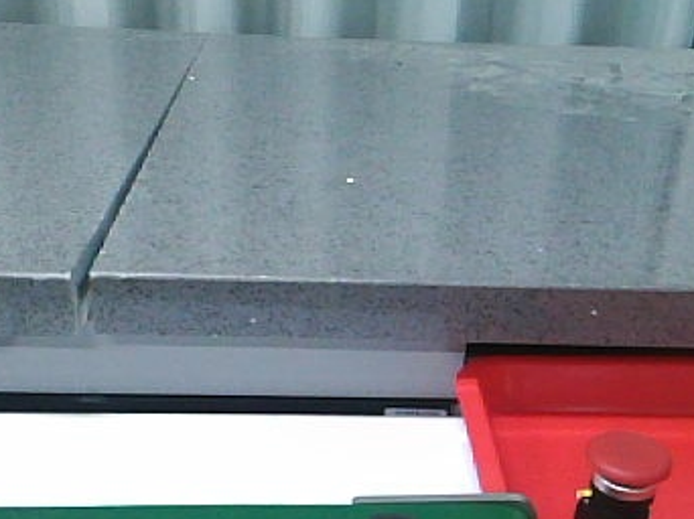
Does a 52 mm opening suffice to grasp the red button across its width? yes
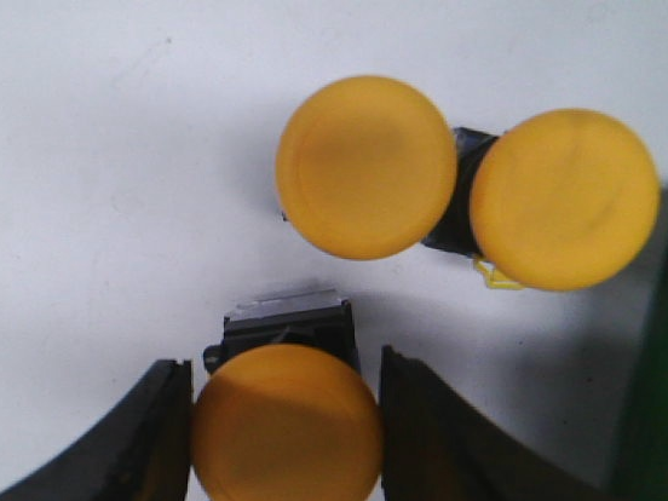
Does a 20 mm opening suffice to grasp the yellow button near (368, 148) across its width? no
